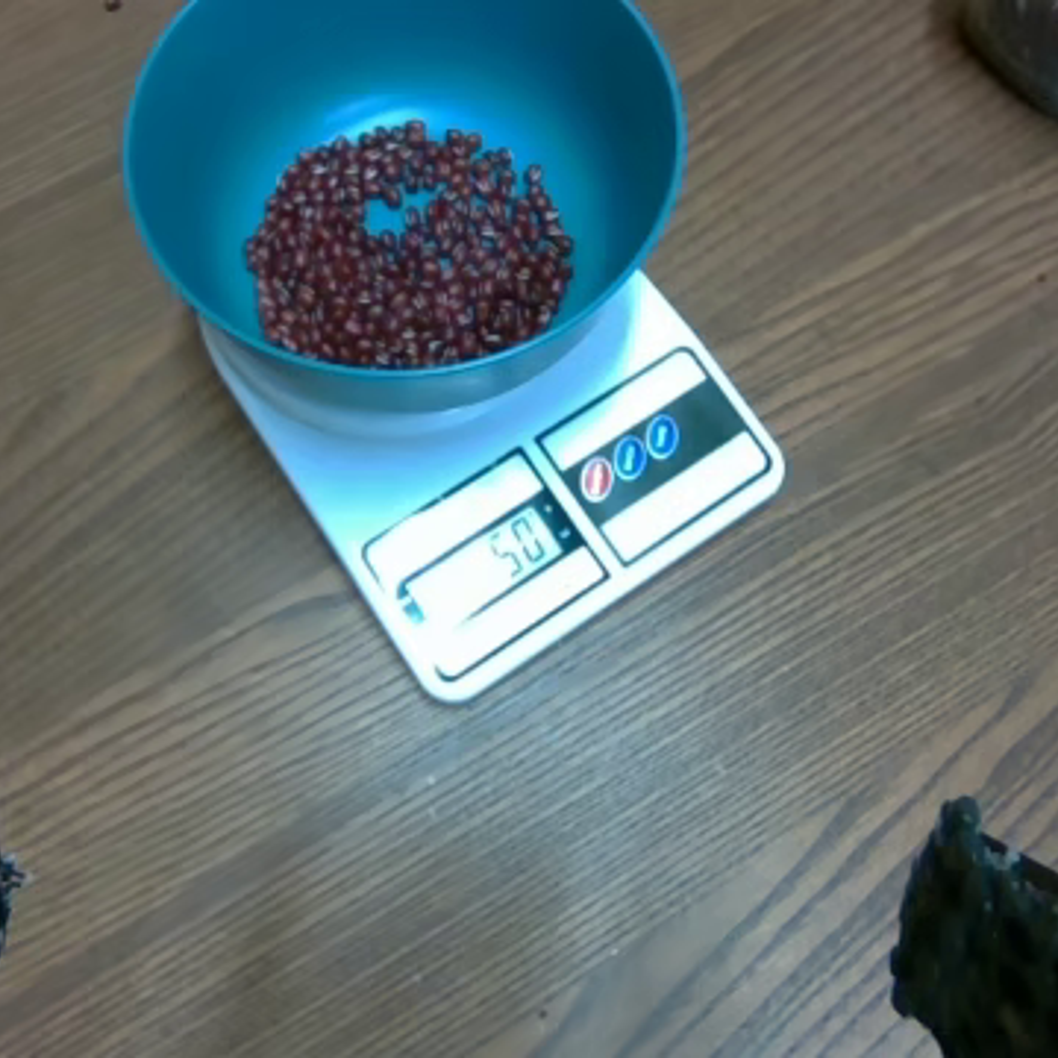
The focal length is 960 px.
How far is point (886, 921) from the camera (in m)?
0.306
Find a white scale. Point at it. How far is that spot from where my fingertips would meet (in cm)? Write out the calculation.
Where the fingertips would meet: at (458, 869), depth ≈ 9.5 cm
White scale: at (506, 509), depth ≈ 33.1 cm
Forward = object depth - fingertip depth = 33.1 - 9.5 = 23.6 cm
Right of the fingertips ≈ 1.4 cm
Down from the fingertips ≈ -4.1 cm
Distance = √(forward² + right² + down²) = √(23.6² + 1.4² + (-4.1)²) = 24.0 cm
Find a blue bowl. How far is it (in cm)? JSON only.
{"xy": [277, 74], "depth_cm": 32.7}
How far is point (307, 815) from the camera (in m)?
0.319
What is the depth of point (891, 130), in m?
0.403
